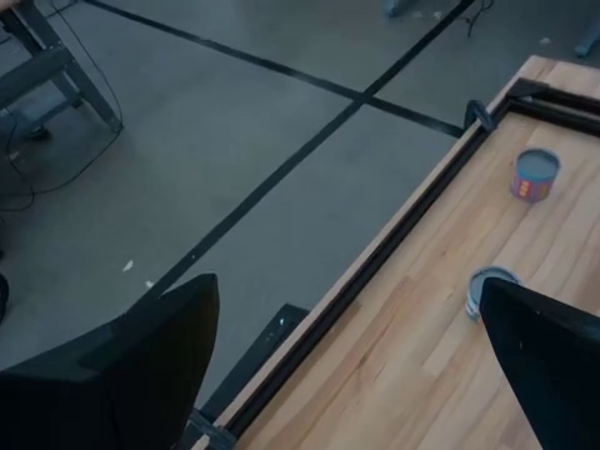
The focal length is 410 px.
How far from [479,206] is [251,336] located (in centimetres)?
112.2

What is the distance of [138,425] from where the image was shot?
0.223 ft

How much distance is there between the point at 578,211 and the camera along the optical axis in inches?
23.77

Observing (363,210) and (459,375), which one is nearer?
(459,375)

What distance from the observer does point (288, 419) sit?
0.527 metres

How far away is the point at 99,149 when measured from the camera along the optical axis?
2.569 metres

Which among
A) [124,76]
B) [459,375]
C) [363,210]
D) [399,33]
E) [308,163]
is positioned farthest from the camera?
[124,76]

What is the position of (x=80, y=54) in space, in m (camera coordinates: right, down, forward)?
(-1.827, -1.427, 3.475)

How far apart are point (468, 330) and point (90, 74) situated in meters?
3.474

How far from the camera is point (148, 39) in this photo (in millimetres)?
3358

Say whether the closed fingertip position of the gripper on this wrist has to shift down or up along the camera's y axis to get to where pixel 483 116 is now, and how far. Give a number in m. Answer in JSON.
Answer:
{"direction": "up", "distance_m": 0.223}

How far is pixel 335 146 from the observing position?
6.912ft

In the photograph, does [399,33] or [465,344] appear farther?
[399,33]

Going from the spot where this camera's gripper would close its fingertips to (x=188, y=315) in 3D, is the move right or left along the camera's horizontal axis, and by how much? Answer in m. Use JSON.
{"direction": "left", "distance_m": 0.039}

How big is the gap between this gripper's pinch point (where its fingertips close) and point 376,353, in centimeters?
47.8

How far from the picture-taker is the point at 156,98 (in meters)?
2.783

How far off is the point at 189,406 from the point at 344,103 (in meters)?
2.362

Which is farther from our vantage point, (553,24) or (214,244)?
(553,24)

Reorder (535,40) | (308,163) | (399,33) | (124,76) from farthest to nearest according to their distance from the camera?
(124,76) > (399,33) > (535,40) > (308,163)

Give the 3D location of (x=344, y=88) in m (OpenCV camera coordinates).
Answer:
(0.267, -0.813, 2.397)

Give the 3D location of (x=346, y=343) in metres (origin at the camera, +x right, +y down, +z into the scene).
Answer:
(0.067, 0.168, 0.570)

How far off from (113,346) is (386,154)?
6.592 ft

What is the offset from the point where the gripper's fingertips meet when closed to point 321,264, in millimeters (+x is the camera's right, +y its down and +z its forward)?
(77, 143, 1573)

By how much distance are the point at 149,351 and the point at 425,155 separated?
1988 mm

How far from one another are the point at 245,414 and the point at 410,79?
2.210m

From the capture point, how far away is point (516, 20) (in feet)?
7.964

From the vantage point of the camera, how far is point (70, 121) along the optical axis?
9.320 ft
